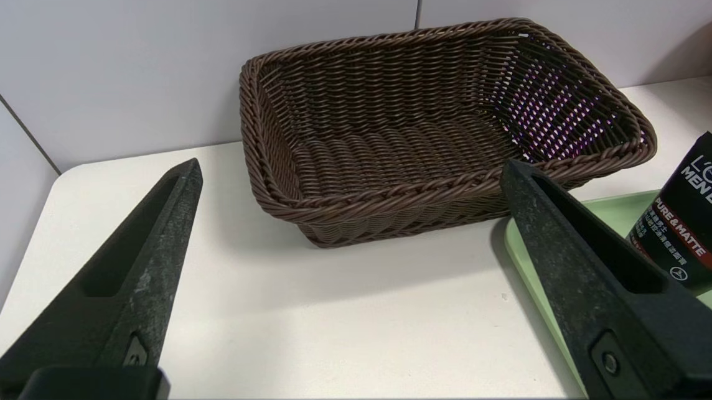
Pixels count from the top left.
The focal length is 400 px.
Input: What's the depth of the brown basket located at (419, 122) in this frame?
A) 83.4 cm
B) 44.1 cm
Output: B
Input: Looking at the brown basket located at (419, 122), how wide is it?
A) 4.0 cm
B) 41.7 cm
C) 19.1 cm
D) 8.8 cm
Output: C
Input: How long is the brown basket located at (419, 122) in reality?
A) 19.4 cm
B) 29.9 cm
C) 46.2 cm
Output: B
